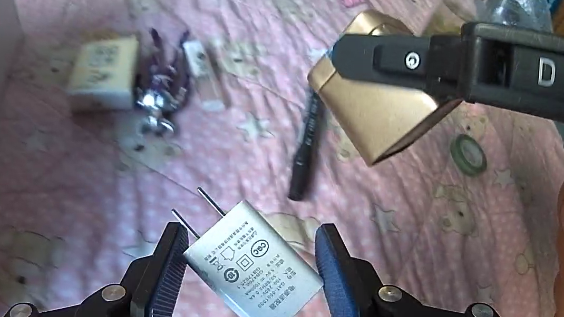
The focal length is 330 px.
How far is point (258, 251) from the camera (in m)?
0.10
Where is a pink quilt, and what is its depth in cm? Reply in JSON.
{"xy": [76, 197], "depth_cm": 19.8}
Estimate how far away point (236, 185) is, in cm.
22.8
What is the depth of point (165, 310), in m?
0.09
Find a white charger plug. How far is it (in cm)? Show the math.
Location: (240, 257)
Opposite edges: (209, 286), (271, 226)
Apparent span = sqrt((271 - 209)^2 + (286 - 226)^2) = 86 px
Actual span ≈ 2.9 cm
Distance from the camera = focal length * actual span / apparent span = 330 * 2.9 / 86 = 11.1 cm
